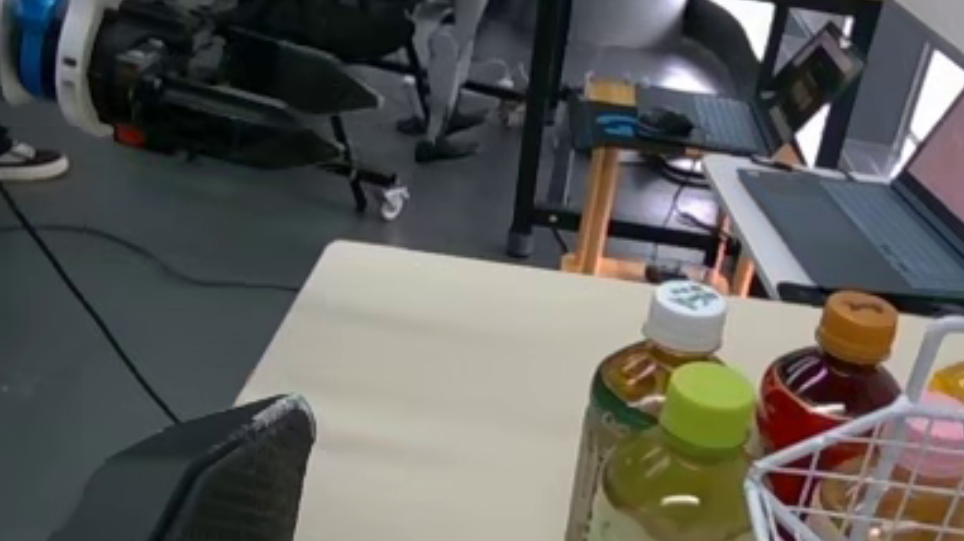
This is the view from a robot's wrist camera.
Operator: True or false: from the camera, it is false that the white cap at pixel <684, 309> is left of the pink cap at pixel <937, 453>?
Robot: false
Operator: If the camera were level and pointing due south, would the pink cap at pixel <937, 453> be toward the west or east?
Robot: west
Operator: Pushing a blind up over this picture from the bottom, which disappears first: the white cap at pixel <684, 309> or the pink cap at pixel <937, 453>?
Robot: the pink cap
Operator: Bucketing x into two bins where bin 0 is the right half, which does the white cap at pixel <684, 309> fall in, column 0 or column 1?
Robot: column 0
